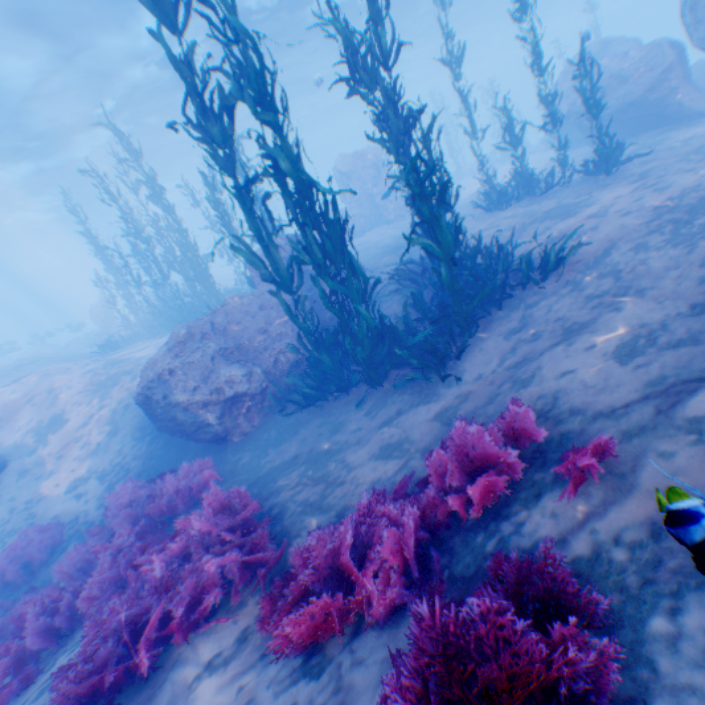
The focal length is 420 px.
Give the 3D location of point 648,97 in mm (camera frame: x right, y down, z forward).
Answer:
(9508, -8185, 13301)

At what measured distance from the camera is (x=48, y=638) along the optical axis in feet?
18.2

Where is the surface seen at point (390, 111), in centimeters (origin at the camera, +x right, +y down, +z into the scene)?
(70, -433, 759)

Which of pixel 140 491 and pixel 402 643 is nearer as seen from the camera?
pixel 402 643

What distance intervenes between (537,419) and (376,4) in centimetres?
709

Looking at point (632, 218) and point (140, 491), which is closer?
point (632, 218)

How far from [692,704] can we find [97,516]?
35.1 ft

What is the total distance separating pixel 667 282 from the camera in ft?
16.0

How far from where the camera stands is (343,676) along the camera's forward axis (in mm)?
2885

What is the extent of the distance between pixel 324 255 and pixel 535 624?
18.8 feet

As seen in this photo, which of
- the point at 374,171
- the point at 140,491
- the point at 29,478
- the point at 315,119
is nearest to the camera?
the point at 140,491

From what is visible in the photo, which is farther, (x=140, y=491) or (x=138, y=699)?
(x=140, y=491)

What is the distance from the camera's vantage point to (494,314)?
7076 millimetres

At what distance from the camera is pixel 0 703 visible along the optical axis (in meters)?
4.93

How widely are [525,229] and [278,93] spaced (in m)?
35.1

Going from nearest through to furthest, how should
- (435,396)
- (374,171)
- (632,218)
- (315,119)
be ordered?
(435,396), (632,218), (374,171), (315,119)

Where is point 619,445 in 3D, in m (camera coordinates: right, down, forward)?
(2.05, 0.71, 3.19)

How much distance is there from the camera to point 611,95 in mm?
14385

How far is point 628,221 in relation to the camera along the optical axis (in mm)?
6942

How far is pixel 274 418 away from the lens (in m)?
8.71

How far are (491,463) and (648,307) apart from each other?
108 inches

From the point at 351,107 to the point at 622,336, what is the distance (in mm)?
57828

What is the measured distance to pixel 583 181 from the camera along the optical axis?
11162 millimetres
